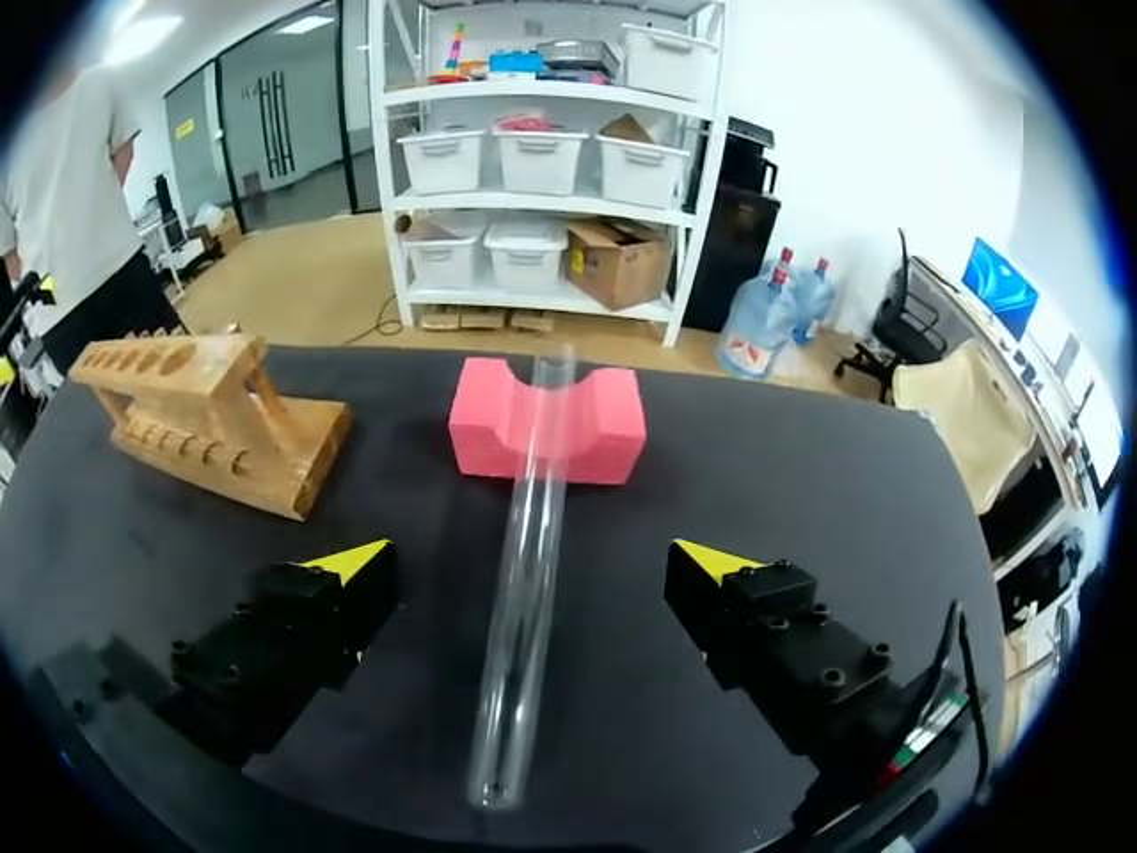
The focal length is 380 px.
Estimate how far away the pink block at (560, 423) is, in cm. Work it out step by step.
Physical size ≈ 8.2 cm
Opposite edges: (450, 415), (645, 430)
Apparent size = √((645 − 450)² + (430 − 415)²) = 196 px
Depth = focal length × physical size / apparent size = 380 × 8.2 / 196 = 15.9 cm
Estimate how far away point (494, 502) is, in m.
0.168
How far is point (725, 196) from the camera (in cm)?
115.3
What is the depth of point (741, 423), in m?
0.212
